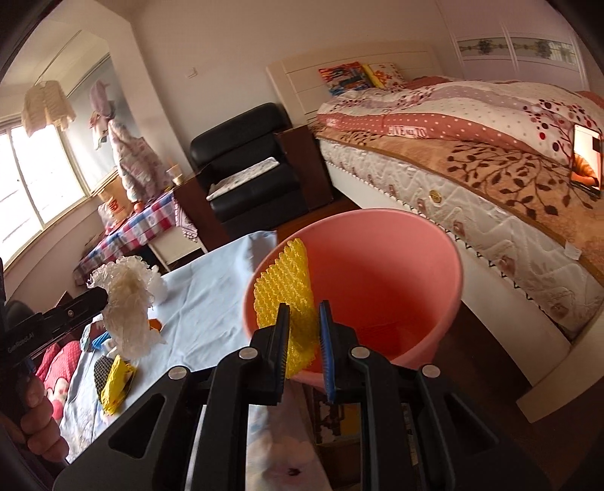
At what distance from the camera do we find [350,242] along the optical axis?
0.316m

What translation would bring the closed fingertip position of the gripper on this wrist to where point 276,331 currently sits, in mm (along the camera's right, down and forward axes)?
(-12, -2, -38)

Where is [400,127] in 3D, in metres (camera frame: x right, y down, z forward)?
(0.287, -0.359, 0.576)

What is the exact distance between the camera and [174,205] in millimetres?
1317

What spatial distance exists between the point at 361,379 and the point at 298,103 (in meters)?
2.003

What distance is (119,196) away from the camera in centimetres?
141.4

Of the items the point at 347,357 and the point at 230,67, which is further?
the point at 230,67

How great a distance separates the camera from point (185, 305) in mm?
336

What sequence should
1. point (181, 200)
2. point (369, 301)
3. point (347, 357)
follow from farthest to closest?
point (181, 200)
point (369, 301)
point (347, 357)

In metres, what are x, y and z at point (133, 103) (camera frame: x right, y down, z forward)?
(-1.480, -1.264, 1.308)

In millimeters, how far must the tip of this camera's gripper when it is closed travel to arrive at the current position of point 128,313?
134

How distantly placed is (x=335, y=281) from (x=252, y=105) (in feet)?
6.303

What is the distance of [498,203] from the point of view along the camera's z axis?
300 millimetres

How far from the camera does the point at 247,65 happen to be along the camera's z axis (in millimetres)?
1495

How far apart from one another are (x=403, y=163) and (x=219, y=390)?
2.245 feet

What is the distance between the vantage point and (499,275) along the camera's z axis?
365 mm

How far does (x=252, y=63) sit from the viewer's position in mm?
1493

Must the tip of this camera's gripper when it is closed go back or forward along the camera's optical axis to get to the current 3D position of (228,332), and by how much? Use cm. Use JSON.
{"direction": "forward", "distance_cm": 12.7}

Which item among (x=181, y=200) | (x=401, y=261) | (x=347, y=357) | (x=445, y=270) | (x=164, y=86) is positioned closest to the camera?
(x=347, y=357)

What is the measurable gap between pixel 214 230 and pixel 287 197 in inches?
20.32

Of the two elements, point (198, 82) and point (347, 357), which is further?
point (198, 82)

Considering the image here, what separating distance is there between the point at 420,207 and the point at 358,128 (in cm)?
44.6

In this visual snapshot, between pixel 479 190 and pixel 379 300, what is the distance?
0.284m

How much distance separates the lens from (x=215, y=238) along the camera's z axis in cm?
146.7

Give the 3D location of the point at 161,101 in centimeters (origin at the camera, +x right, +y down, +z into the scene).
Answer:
(-125.5, -130.9, 146.6)

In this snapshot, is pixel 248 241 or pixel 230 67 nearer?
pixel 248 241

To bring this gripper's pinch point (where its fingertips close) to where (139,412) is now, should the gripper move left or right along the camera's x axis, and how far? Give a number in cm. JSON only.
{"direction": "left", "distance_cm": 5.0}
